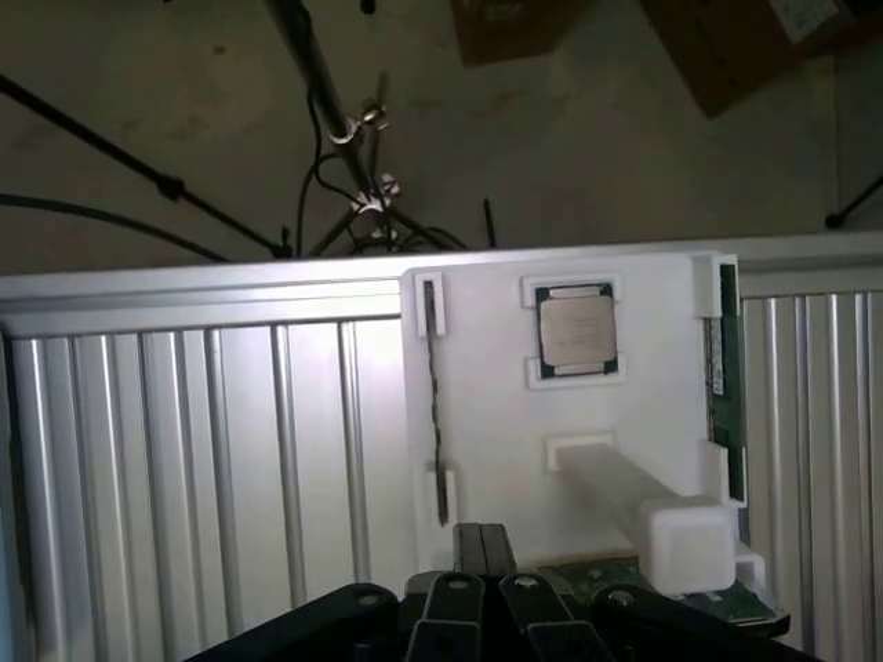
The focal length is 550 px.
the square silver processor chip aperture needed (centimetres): 4.2
